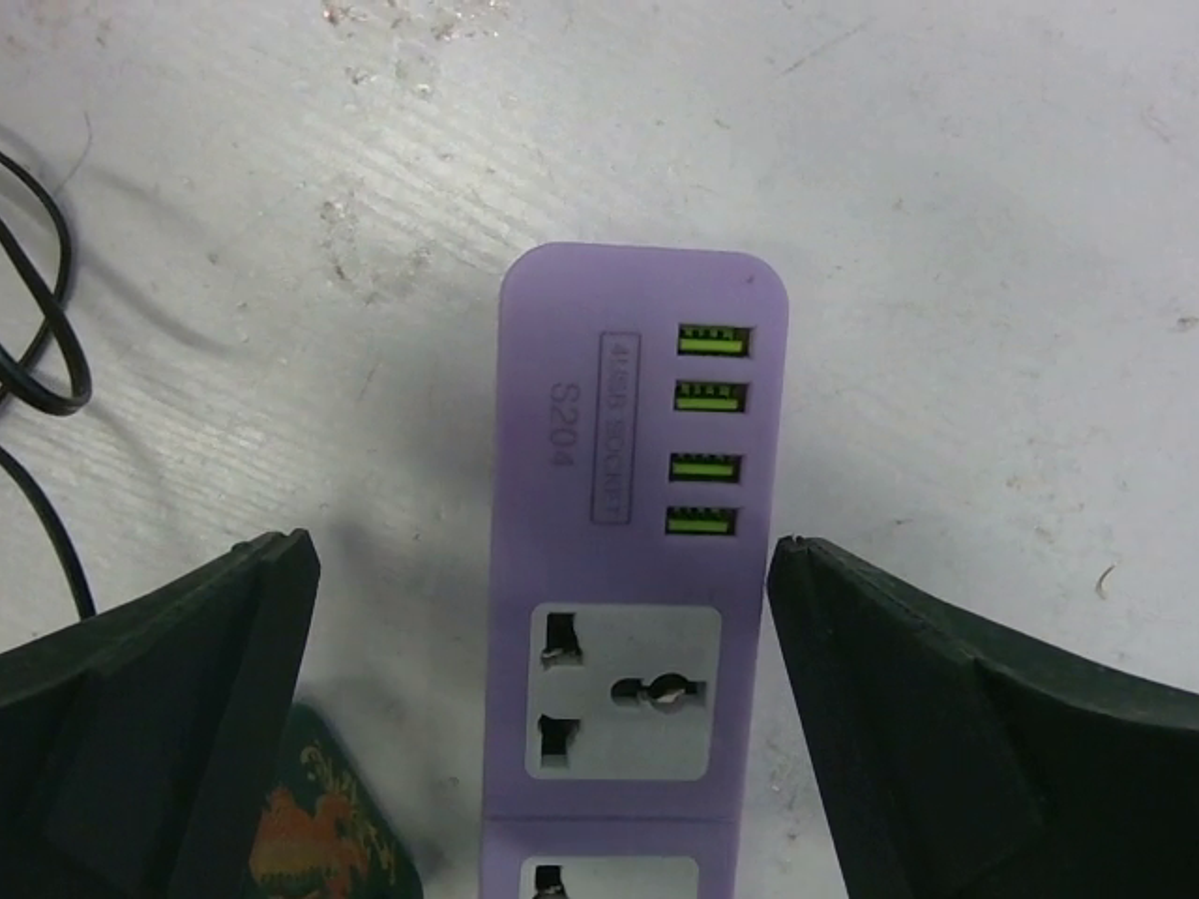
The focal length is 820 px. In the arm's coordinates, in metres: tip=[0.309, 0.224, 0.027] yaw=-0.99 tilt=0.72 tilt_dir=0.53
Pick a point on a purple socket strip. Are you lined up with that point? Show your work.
Purple socket strip: at (621, 562)
Where the gripper would land if lowered vertically: (539, 547)
Error right in the image ≈ 0.013 m
Error up in the image ≈ 0.000 m
Image right, in the arm's axes = (cos(yaw), sin(yaw)) = (cos(-0.99), sin(-0.99)) = (0.549, -0.836)
Image up, in the arm's axes = (-sin(yaw), cos(yaw)) = (0.836, 0.549)
Move = error right × image right + error up × image up = 0.013 × (0.549, -0.836) + 0.000 × (0.836, 0.549) = (0.007, -0.011) m
New position = tip + move = (0.309, 0.224) + (0.007, -0.011) = (0.316, 0.213) m
Length of the move = √(0.007² + (-0.011)²) = 0.013 m
Lined up (within 0.02 m)? 0.013 < 0.02, so yes
